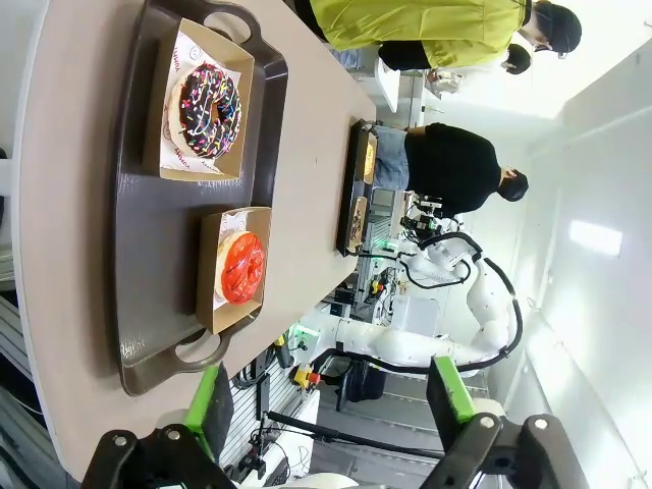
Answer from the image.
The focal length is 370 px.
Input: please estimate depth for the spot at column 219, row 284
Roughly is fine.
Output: I'd estimate 42 centimeters.
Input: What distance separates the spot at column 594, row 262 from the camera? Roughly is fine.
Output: Its depth is about 254 centimeters.
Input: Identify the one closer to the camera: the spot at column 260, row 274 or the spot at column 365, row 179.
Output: The closer one is the spot at column 260, row 274.
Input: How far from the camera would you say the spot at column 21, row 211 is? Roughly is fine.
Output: The spot at column 21, row 211 sits about 19 centimeters away.
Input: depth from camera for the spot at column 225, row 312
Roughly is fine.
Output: Roughly 43 centimeters from the viewpoint.
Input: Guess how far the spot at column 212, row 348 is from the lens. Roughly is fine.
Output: I'd estimate 47 centimeters.
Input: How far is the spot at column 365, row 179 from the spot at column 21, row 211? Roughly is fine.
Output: Close to 94 centimeters.
